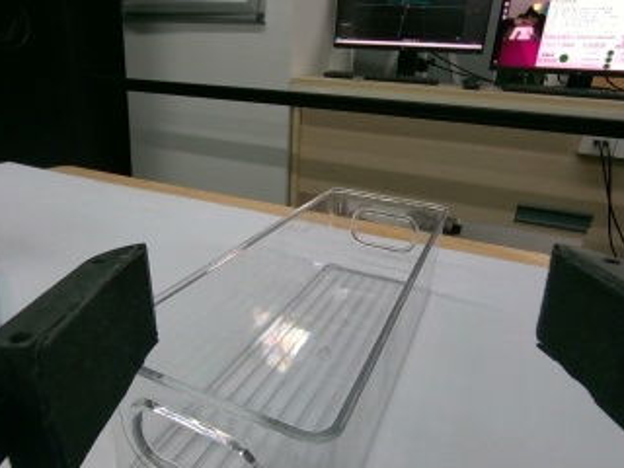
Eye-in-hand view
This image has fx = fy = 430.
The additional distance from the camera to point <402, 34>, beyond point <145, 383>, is 61.9 inches.
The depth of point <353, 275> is 14.6 inches.
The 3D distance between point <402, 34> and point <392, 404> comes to 69.7 inches.
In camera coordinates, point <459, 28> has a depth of 64.1 inches.
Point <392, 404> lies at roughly 9.1 inches from the camera.
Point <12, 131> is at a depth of 56.1 inches.
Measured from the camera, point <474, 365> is 10.6 inches away.
